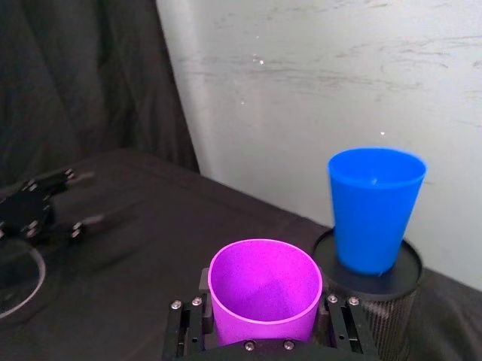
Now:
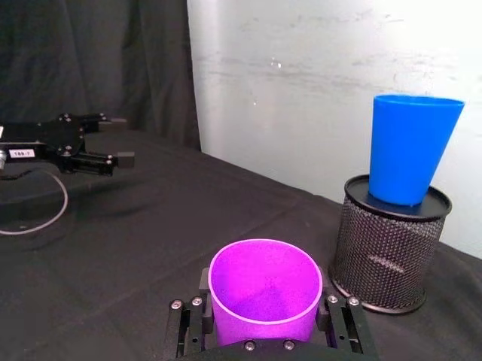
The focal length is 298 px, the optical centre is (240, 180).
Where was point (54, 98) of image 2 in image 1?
[38, 129]
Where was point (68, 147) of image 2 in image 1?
[33, 224]
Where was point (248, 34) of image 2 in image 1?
[226, 30]
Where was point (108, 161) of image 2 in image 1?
[76, 232]
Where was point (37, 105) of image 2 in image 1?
[22, 140]
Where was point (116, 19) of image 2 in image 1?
[86, 37]
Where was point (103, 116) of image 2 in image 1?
[70, 174]
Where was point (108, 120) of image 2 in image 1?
[76, 177]
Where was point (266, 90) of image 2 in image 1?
[252, 88]
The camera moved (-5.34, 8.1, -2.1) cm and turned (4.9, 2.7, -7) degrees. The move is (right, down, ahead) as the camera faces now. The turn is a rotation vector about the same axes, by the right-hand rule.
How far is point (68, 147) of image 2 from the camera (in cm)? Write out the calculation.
Match in image 1: (33, 224)
Lens distortion: small
Without the rotation = (33, 224) rotated by (-4.9, -2.7, 7) degrees = (3, 225)
Shift in y = 225 − 147 = 78 px
Pixels from centre = 225 − 180 = 45 px
Depth = (focal length × move down − pixels from centre × move ahead) / shift = (298 × 8.1 − 45 × (-2.1)) / 78 = (2413.8 − (-94.5)) / 78 = 2508.3 / 78 = 32.2 cm
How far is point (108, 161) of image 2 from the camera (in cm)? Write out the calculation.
Match in image 1: (76, 232)
Lens distortion: small
Without the rotation = (76, 232) rotated by (-4.9, -2.7, 7) degrees = (47, 238)
Shift in y = 238 − 161 = 77 px
Pixels from centre = 238 − 180 = 58 px
Depth = (focal length × move down − pixels from centre × move ahead) / shift = (298 × 8.1 − 58 × (-2.1)) / 77 = (2413.8 − (-121.8)) / 77 = 2535.6 / 77 = 32.9 cm
